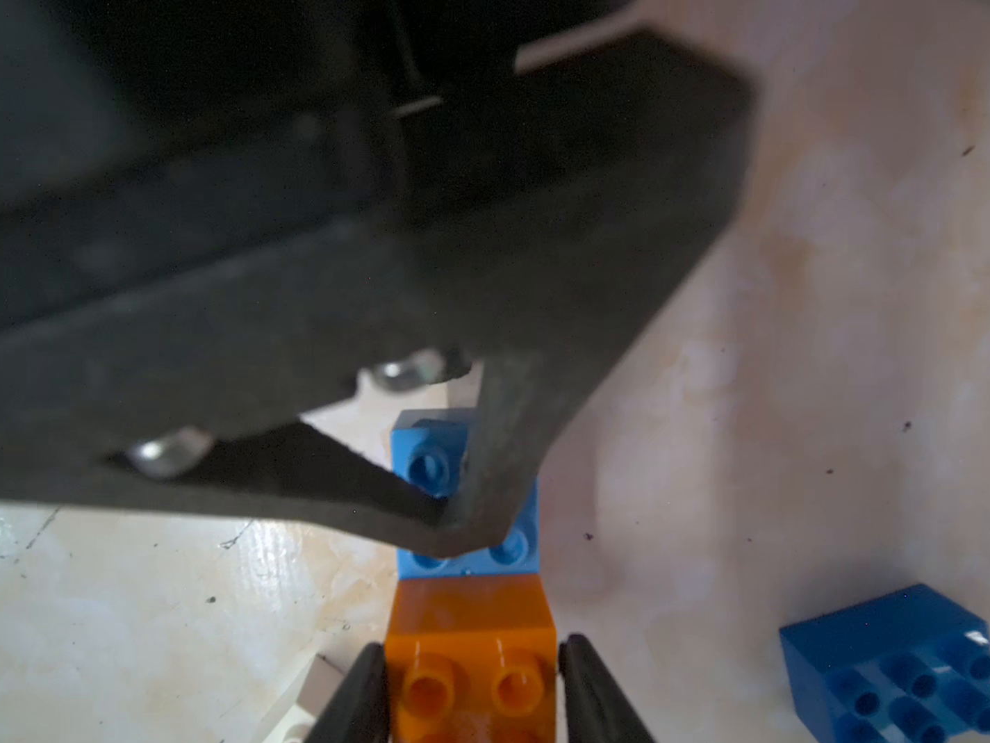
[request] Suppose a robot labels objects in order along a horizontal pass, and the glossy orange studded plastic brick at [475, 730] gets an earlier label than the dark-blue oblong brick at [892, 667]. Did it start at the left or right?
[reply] Left.
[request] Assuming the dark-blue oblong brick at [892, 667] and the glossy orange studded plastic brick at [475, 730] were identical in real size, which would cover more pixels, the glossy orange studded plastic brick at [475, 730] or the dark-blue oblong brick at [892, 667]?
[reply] The glossy orange studded plastic brick.
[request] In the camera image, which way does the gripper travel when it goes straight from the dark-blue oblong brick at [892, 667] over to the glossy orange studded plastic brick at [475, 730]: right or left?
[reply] Left.
